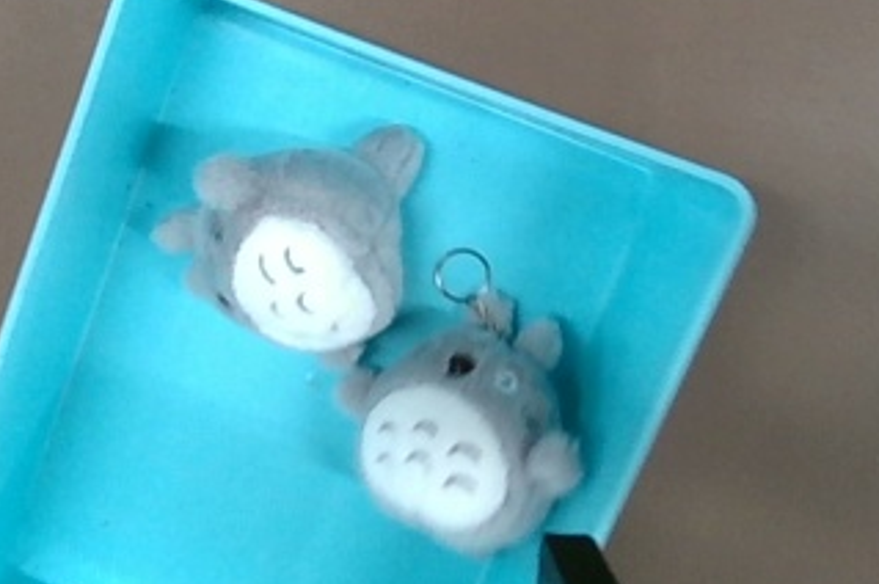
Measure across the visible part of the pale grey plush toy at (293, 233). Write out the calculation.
Physical span ≈ 10.1 cm
Edge pixels: (177, 215), (400, 250)
Span in the image = √((400 − 177)² + (250 − 215)²) = 226 px
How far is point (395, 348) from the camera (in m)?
0.50
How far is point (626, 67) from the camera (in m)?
0.47
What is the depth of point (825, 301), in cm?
47.7
